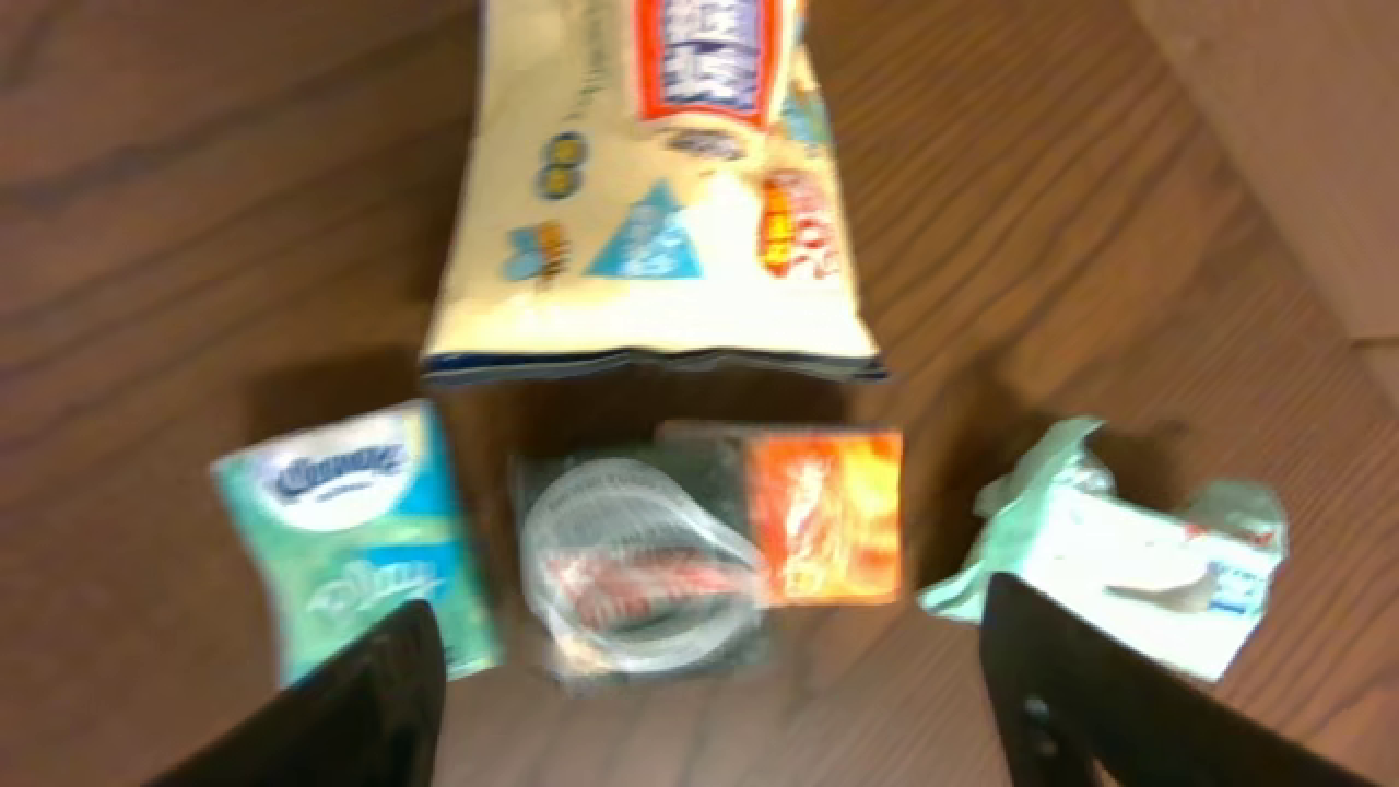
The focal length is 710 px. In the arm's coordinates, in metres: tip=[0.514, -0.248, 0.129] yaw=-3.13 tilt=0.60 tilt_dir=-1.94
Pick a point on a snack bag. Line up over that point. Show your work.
Snack bag: at (652, 241)
Spot straight below the gripper: (608, 571)
Offset right in the picture ≈ 0.010 m
Offset up in the picture ≈ 0.087 m
Picture right, in the arm's axes = (cos(yaw), sin(yaw)) = (cos(-3.13), sin(-3.13)) = (-1.000, -0.012)
Picture up, in the arm's axes = (-sin(yaw), cos(yaw)) = (0.012, -1.000)
Move = offset right × picture right + offset up × picture up = 0.010 × (-1.000, -0.012) + 0.087 × (0.012, -1.000) = (-0.009, -0.087) m
Target = tip + move = (0.514, -0.248) + (-0.009, -0.087) = (0.505, -0.335) m
Distance to move = √((-0.009)² + (-0.087)²) = 0.087 m
Lined up already (within 0.02 m)? 0.087 ≥ 0.02, so no
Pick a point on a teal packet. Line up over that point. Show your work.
Teal packet: at (337, 492)
Spot straight below the gripper: (608, 571)
Offset right in the picture ≈ -0.068 m
Offset up in the picture ≈ 0.019 m
Picture right, in the arm's axes = (cos(yaw), sin(yaw)) = (cos(-3.13), sin(-3.13)) = (-1.000, -0.012)
Picture up, in the arm's axes = (-sin(yaw), cos(yaw)) = (0.012, -1.000)
Move = offset right × picture right + offset up × picture up = -0.068 × (-1.000, -0.012) + 0.019 × (0.012, -1.000) = (0.068, -0.018) m
Target = tip + move = (0.514, -0.248) + (0.068, -0.018) = (0.582, -0.266) m
Distance to move = √(0.068² + (-0.018)²) = 0.070 m
Lined up already (within 0.02 m)? 0.070 ≥ 0.02, so no
